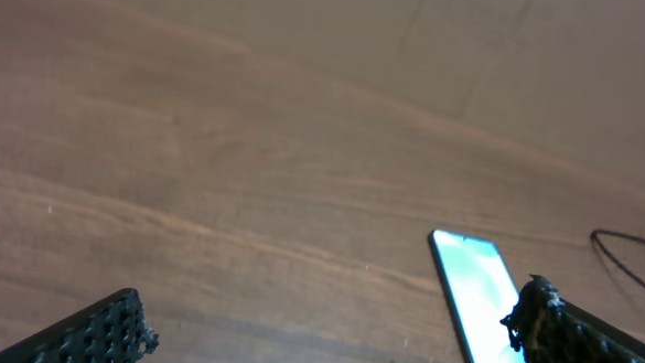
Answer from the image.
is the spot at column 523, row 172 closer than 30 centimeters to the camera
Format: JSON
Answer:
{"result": false}
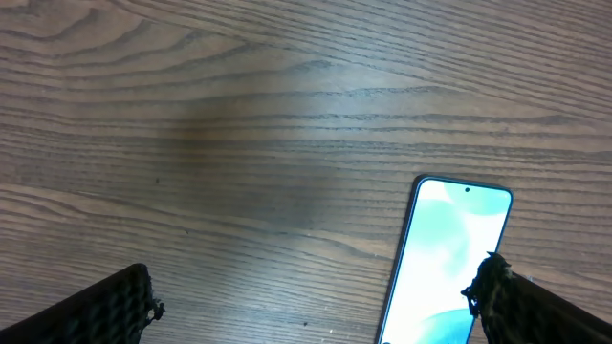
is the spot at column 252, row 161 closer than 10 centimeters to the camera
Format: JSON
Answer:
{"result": false}
